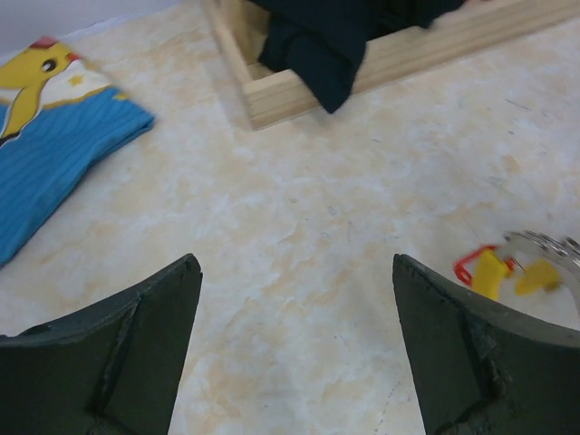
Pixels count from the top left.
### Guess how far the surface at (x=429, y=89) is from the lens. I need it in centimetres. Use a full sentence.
Looking through the camera, the surface at (x=429, y=89) is about 38.0 cm away.

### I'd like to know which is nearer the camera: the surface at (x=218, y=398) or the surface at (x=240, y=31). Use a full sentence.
When the surface at (x=218, y=398) and the surface at (x=240, y=31) are compared by distance to the camera, the closer is the surface at (x=218, y=398).

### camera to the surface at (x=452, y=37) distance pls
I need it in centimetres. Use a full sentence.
The camera sees the surface at (x=452, y=37) at a depth of 36.1 cm.

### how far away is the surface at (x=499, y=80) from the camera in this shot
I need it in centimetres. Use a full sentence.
Along the camera's viewing axis, the surface at (x=499, y=80) is 37.8 cm out.

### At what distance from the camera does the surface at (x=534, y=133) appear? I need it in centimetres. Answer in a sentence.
The distance from the camera to the surface at (x=534, y=133) comes out to 34.4 cm.

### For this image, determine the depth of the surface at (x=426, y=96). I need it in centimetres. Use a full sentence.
The distance between the lens and the surface at (x=426, y=96) is 37.6 cm.

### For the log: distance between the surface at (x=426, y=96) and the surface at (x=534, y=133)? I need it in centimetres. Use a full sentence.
The 3D distance between the surface at (x=426, y=96) and the surface at (x=534, y=133) comes to 11.0 cm.

